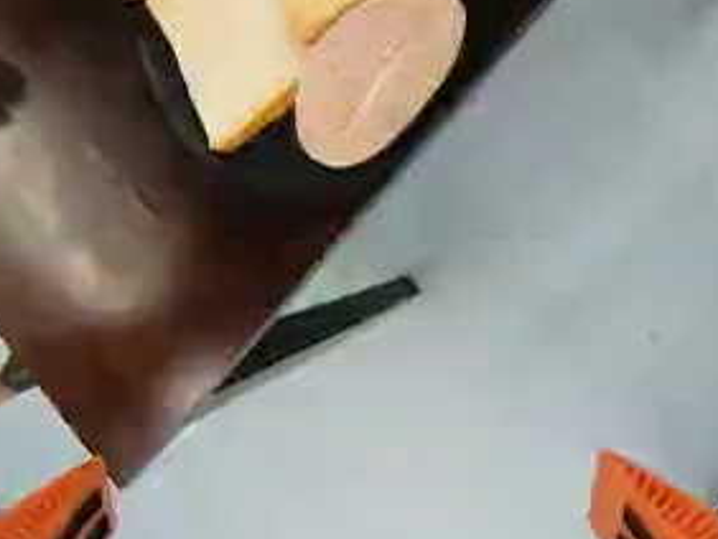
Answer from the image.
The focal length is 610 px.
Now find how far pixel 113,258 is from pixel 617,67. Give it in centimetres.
85.0cm.
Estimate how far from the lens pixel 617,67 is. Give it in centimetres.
101.9cm.
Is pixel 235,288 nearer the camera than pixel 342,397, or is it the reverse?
Pixel 235,288.
